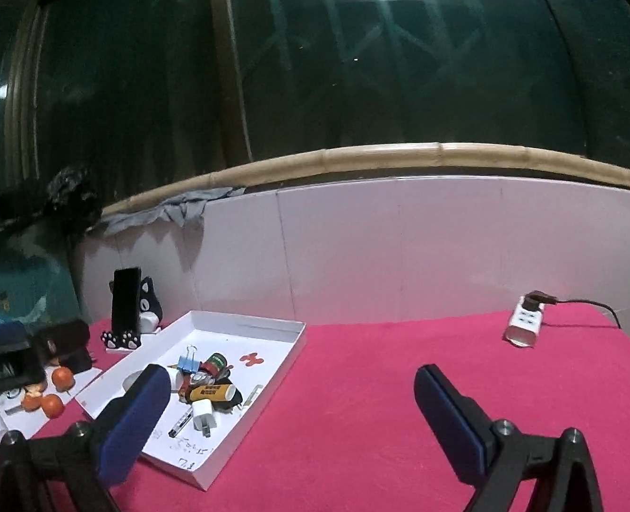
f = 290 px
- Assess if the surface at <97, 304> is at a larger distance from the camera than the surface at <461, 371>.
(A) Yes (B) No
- (A) Yes
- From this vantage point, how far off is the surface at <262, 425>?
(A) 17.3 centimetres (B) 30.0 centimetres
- (B) 30.0 centimetres
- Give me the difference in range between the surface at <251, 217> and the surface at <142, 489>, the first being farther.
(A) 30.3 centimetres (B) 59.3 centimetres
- (A) 30.3 centimetres
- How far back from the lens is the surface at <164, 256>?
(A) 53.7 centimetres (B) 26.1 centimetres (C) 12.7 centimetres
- (A) 53.7 centimetres
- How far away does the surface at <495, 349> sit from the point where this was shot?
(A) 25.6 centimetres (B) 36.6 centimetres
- (B) 36.6 centimetres
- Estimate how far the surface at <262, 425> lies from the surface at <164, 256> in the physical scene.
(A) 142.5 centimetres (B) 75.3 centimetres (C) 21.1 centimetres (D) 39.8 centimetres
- (D) 39.8 centimetres
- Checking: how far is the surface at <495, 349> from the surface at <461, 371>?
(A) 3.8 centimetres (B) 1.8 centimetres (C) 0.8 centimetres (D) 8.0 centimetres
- (D) 8.0 centimetres
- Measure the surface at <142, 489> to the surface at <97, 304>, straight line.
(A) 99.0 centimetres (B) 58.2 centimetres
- (B) 58.2 centimetres
